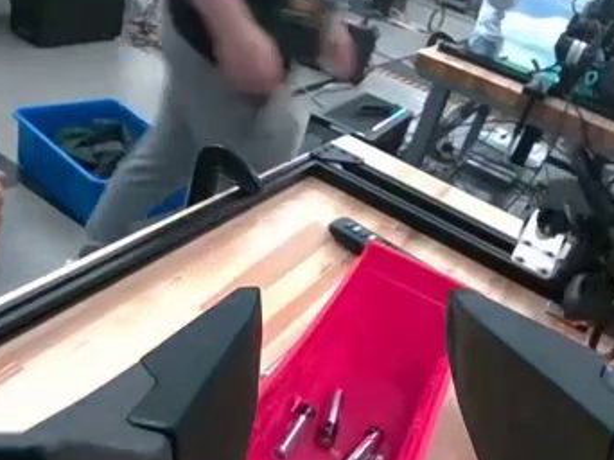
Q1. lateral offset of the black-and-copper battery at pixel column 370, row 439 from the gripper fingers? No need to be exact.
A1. 34 millimeters right

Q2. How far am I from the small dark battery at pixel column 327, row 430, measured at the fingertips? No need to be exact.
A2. 350 millimeters

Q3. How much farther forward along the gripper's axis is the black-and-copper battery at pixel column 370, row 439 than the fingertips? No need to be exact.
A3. 249 millimeters

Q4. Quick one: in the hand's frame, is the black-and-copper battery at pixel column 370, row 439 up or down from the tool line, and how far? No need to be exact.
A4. 244 millimeters down

